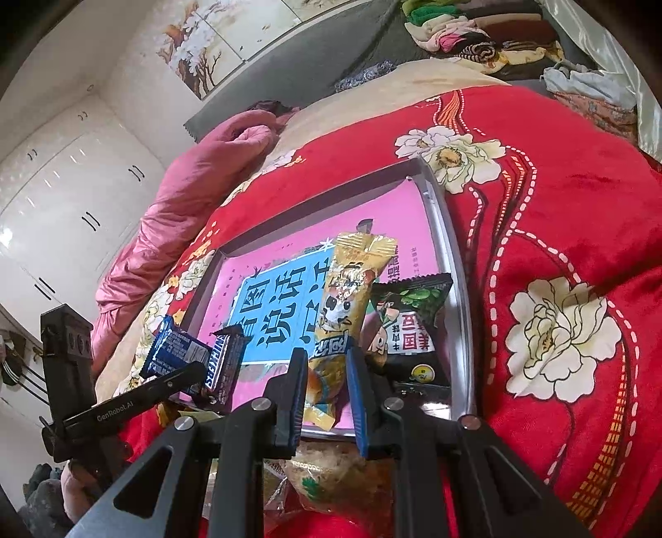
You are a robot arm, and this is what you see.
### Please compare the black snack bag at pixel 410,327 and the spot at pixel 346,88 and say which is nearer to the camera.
The black snack bag at pixel 410,327

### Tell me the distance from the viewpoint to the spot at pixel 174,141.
79.2 in

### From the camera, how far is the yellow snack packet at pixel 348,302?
5.3 in

